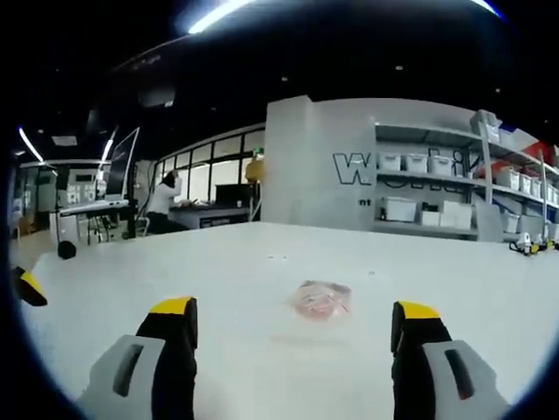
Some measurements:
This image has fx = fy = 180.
Operator: Say whether pixel (167, 152) is located less than 800 centimeters from the camera that shot this.
Robot: Yep
Operator: In terms of distance to the camera, which is greater: pixel (337, 282) or pixel (361, 316)? Answer in a sentence.
Robot: Pixel (337, 282), it's more distant.
Operator: quick check: pixel (335, 293) or pixel (424, 243) closer to cam? Answer in a sentence.
Robot: Pixel (335, 293) is the nearer one.
